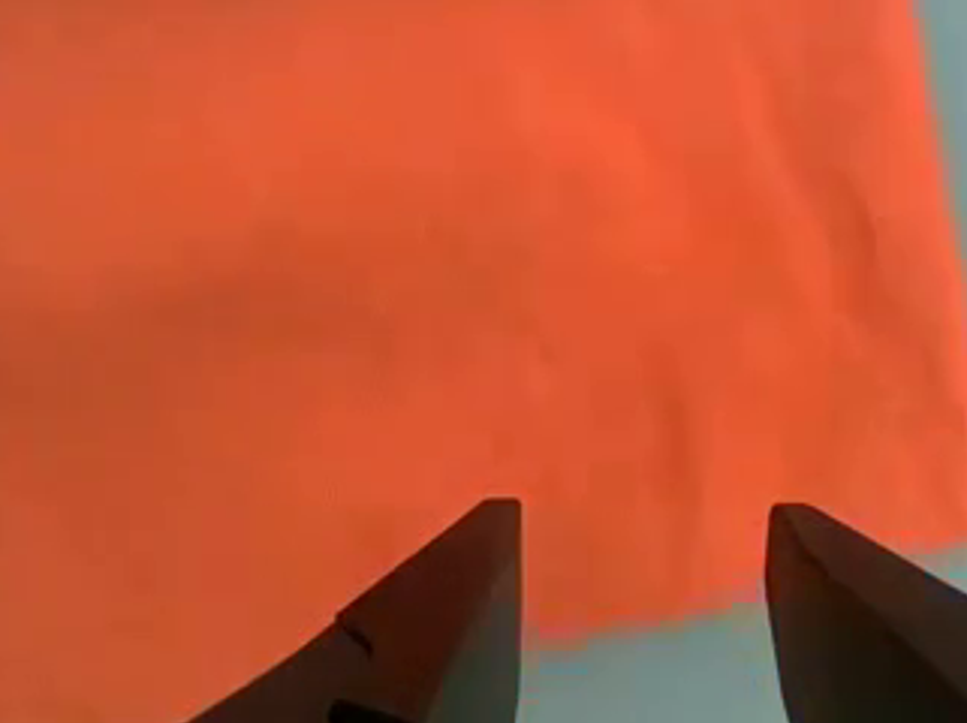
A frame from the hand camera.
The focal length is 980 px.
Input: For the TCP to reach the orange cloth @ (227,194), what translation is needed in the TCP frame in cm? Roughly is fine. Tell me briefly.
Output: Shift 6 centimetres to the left, 3 centimetres up and 6 centimetres forward.
